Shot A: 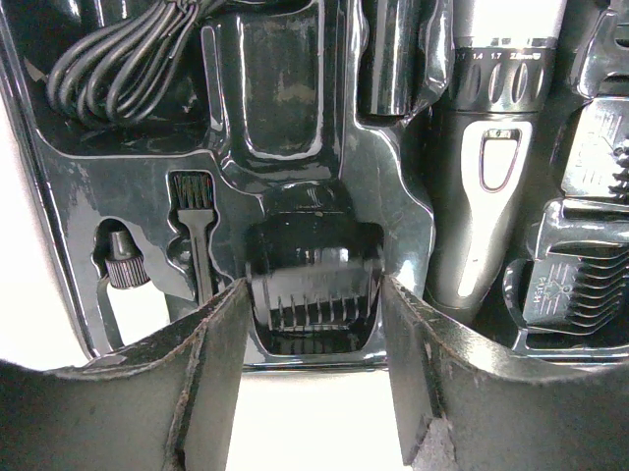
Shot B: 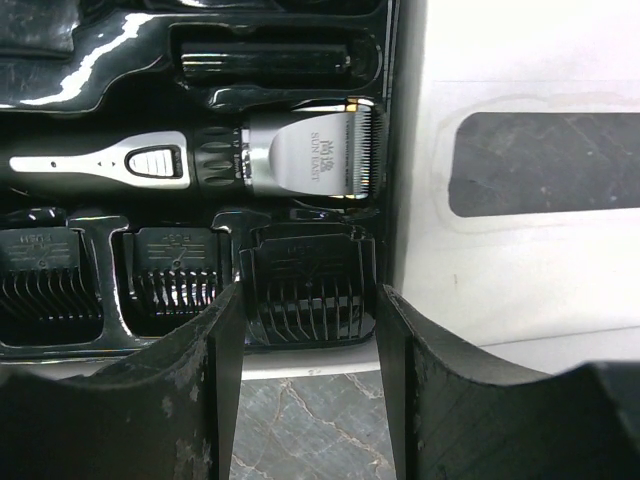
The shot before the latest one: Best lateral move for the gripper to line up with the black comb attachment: right.
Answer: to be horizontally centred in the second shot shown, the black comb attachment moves right.
